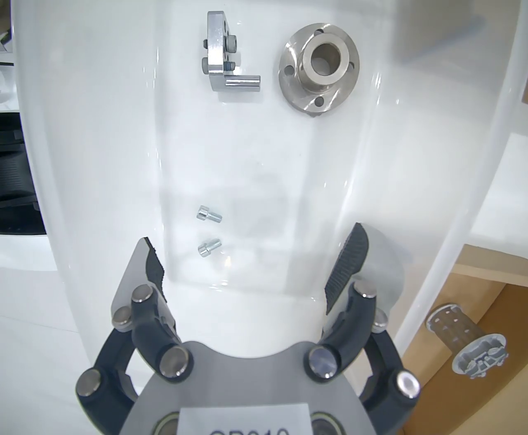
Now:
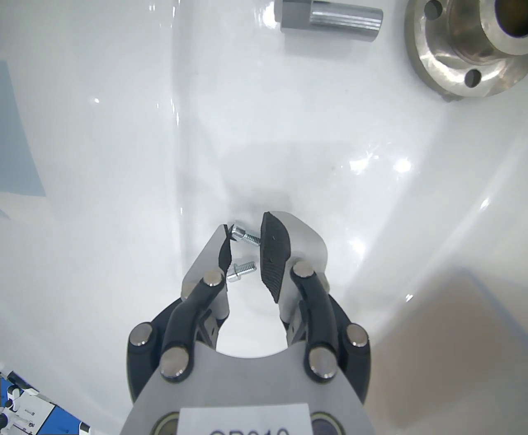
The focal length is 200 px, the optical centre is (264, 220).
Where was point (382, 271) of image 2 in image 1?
[311, 237]
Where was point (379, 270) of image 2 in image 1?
[309, 237]
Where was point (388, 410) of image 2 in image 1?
hidden
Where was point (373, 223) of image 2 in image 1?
[294, 200]
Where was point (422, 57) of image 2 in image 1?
[290, 97]
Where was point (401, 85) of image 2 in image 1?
[285, 112]
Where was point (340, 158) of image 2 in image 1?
[262, 159]
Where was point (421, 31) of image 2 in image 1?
[286, 83]
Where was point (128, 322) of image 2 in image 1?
hidden
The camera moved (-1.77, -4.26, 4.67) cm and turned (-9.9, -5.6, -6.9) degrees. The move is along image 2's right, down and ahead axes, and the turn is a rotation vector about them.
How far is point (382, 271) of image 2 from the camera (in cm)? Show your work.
Match in image 1: (311, 237)
Lens distortion: small
Corrected for the turn = (311, 237) rotated by (9.9, 5.6, 6.9) degrees = (332, 209)
Parallax in y = 209 − 271 = -62 px
Pixels from centre = 209 − 220 = -11 px
Depth = (focal length × move down − pixels from centre × move ahead) / parallax = (200 × (-4.26) − (-11) × 4.67) / (-62) = (-852 − (-51.37)) / (-62) = -800.63 / (-62) = 12.9 cm
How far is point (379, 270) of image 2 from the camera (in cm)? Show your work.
Match in image 1: (309, 237)
Lens distortion: small
Corrected for the turn = (309, 237) rotated by (9.9, 5.6, 6.9) degrees = (330, 209)
Parallax in y = 209 − 270 = -61 px
Pixels from centre = 209 − 220 = -11 px
Depth = (focal length × move down − pixels from centre × move ahead) / parallax = (200 × (-4.26) − (-11) × 4.67) / (-61) = (-852 − (-51.37)) / (-61) = -800.63 / (-61) = 13.1 cm
